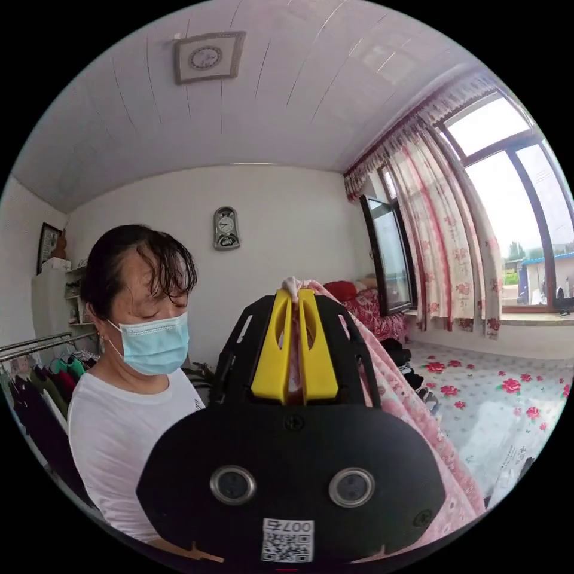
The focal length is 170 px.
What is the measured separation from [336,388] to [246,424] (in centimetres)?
3.6

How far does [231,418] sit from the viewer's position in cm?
4.5

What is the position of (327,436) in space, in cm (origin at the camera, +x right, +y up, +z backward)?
(1.2, -4.4, -3.9)

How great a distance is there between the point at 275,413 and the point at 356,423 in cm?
2.7

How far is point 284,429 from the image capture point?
0.137 feet

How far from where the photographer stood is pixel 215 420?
0.143ft

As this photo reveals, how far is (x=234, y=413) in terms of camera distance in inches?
1.81

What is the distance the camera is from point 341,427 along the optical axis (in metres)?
0.041

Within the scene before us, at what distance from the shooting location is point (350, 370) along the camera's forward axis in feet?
0.209

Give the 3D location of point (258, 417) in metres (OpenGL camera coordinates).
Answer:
(-0.009, -0.041, -0.045)

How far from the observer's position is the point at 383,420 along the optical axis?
0.134 ft

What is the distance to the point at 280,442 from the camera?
38 millimetres

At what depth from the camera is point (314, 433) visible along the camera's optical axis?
4.0 cm

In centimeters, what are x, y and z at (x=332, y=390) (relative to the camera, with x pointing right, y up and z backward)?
(1.8, -3.8, -5.8)
